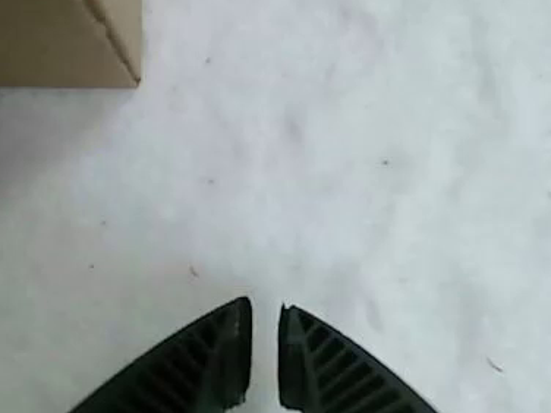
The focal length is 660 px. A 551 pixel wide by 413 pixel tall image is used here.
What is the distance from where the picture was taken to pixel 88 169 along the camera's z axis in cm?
14.8

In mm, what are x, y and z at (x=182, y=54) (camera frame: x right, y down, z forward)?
(-21, -34, 151)

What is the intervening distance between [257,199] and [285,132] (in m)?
0.017

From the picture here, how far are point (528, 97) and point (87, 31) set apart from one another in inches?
3.84

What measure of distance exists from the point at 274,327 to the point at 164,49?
0.067 m

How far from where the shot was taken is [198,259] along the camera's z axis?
146 millimetres

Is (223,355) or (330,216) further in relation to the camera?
(330,216)

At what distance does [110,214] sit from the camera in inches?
5.77

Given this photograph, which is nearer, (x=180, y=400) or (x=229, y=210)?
(x=180, y=400)

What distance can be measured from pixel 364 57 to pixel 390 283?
5.2 centimetres

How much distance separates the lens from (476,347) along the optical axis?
0.146m

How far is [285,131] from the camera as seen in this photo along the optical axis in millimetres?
151

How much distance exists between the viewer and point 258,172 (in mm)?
149

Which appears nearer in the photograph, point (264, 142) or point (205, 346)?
point (205, 346)

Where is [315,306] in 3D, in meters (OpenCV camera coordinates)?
(0.009, 0.022, 0.145)

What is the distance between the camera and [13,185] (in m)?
0.147

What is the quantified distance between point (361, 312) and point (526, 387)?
4.1 cm

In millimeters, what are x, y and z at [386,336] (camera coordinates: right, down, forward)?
(25, 29, 145)

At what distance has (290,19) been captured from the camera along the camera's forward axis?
153 mm

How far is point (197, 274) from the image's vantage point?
5.74 inches

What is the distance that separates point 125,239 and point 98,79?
34 millimetres
